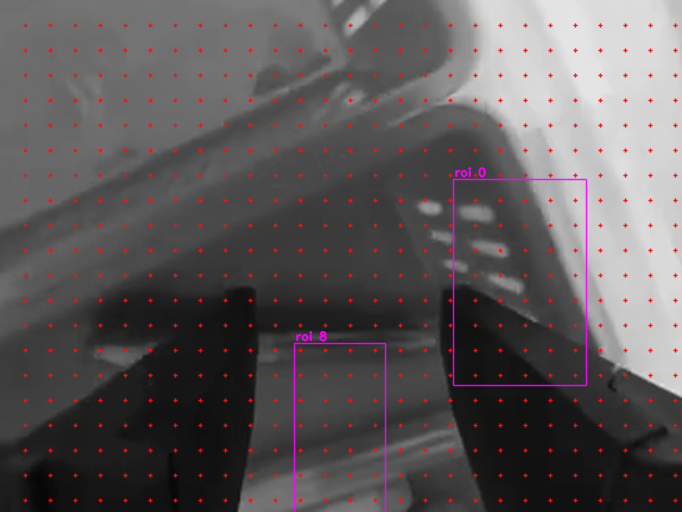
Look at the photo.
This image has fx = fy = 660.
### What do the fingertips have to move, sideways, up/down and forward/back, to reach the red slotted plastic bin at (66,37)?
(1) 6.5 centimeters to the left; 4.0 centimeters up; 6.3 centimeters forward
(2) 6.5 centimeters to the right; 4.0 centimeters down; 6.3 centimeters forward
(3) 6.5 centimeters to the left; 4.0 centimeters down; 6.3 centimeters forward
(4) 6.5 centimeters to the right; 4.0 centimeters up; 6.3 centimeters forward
(1)

